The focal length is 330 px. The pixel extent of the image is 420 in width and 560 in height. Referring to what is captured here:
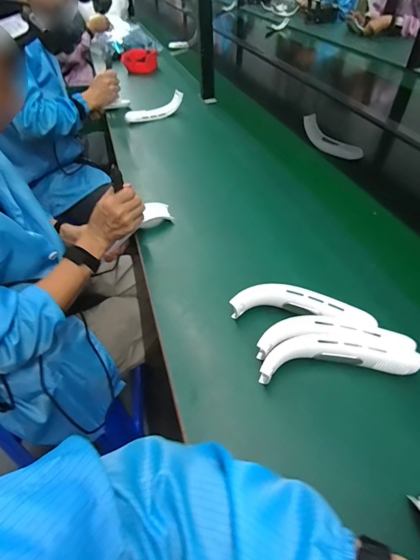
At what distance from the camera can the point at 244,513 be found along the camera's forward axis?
0.231 m

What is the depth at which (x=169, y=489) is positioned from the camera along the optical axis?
0.785 feet

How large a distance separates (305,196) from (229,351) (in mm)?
604

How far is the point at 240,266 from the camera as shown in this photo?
0.634 meters

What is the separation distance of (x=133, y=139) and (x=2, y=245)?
61.0 cm

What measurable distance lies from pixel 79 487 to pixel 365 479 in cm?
32.2

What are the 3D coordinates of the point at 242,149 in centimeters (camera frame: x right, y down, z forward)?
(10.1, -40.1, 100.8)

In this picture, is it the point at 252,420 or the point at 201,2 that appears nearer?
the point at 252,420

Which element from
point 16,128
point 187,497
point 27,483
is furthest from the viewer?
point 16,128

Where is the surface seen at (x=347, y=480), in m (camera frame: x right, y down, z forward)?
(0.156, 0.227, 0.371)

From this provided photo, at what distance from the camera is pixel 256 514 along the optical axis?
0.761ft

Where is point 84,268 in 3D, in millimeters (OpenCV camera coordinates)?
(-225, -20, 588)

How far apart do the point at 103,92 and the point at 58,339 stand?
0.886 m

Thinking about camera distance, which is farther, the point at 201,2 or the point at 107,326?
the point at 201,2

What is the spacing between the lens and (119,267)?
851mm

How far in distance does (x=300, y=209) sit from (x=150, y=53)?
3.954 feet

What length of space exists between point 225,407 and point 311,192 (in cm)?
71.3

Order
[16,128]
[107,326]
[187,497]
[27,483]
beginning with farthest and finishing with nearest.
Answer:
[16,128] → [107,326] → [187,497] → [27,483]

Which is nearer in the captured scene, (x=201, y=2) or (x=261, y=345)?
(x=261, y=345)

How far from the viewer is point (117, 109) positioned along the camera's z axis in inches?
46.23

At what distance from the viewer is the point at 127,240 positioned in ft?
2.230

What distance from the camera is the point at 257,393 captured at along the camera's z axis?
43.2 cm

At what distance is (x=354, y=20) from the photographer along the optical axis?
6.342ft
